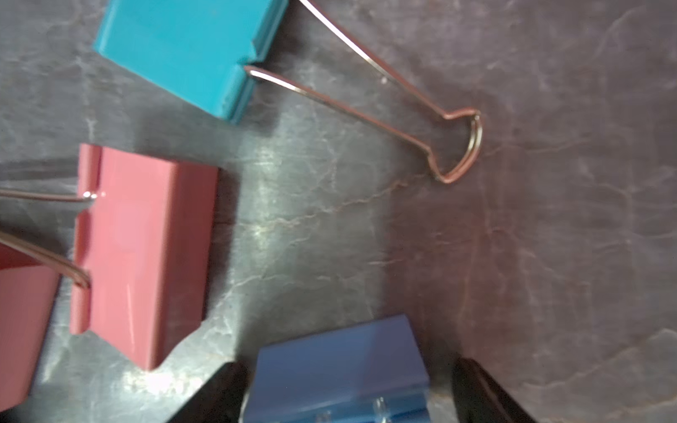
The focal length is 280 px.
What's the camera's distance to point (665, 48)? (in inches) It's about 3.3 inches away.
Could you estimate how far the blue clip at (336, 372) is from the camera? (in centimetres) Roughly 8.1 centimetres.
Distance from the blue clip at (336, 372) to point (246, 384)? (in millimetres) They're about 39 millimetres apart.
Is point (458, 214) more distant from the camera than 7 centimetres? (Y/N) Y
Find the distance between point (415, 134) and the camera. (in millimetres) The depth is 90 millimetres.
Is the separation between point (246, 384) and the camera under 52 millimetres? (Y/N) N
